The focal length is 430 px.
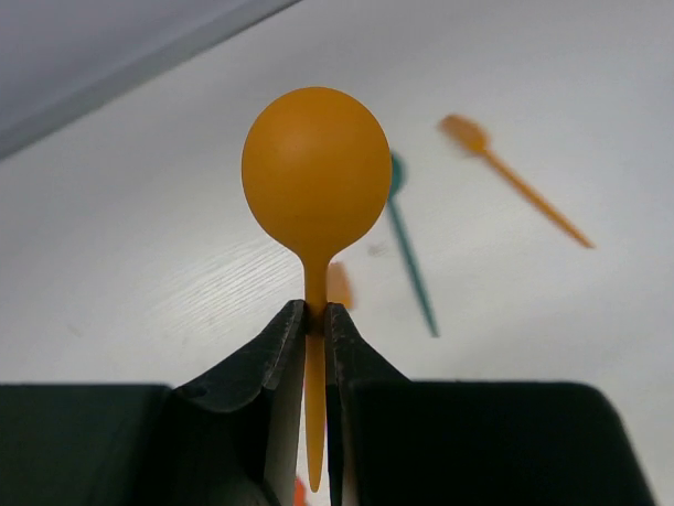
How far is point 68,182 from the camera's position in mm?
415

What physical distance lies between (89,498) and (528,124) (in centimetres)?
44.3

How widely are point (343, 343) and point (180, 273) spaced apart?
0.33 m

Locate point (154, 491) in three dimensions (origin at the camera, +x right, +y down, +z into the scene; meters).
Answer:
(-0.016, 0.021, 0.038)

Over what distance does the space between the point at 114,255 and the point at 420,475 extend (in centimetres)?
43.3

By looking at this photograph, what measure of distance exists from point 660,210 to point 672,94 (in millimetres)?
110

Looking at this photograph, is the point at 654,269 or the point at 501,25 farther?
the point at 501,25

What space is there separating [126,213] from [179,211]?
5.2 cm

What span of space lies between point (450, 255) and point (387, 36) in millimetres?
219

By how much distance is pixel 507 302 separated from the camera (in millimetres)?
383

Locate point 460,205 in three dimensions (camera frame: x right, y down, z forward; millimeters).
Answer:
(113, -43, 395)

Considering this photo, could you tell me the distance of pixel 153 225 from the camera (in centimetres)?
40.6

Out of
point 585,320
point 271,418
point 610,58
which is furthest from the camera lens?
point 610,58

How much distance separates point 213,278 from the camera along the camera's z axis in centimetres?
39.7

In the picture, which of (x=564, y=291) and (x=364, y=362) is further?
(x=564, y=291)

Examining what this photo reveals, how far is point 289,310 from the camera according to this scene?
0.13m

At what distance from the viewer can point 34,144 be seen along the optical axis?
1.380 feet

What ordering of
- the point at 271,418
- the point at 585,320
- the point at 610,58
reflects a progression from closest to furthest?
1. the point at 271,418
2. the point at 585,320
3. the point at 610,58

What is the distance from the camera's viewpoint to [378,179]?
114 mm

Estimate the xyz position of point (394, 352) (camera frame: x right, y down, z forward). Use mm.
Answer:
(51, 88, 382)

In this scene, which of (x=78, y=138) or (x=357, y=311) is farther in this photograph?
(x=78, y=138)

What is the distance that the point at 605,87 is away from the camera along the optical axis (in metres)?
0.40

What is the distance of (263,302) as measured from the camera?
392 mm
